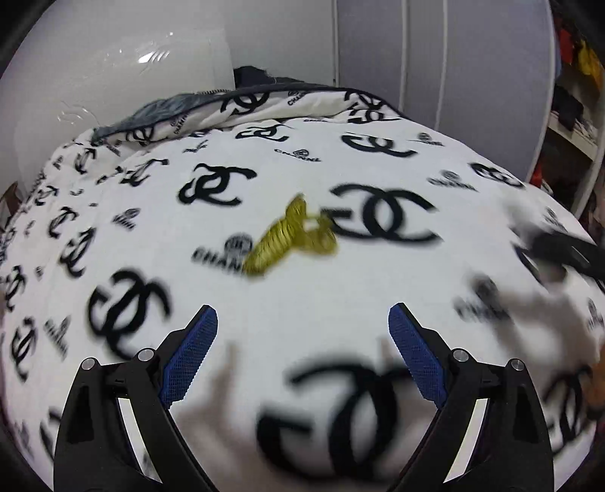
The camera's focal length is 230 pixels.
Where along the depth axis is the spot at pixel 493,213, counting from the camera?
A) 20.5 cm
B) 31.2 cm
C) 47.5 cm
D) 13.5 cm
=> A) 20.5 cm
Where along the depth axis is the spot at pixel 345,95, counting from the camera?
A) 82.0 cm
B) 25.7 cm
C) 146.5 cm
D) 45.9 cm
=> D) 45.9 cm
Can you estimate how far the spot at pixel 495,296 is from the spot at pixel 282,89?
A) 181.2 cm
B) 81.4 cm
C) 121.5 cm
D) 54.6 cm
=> D) 54.6 cm
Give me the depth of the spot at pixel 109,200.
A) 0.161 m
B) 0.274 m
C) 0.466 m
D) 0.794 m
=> B) 0.274 m
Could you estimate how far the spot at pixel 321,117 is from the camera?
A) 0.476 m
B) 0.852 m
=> A) 0.476 m
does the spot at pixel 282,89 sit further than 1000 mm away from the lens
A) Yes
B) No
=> B) No
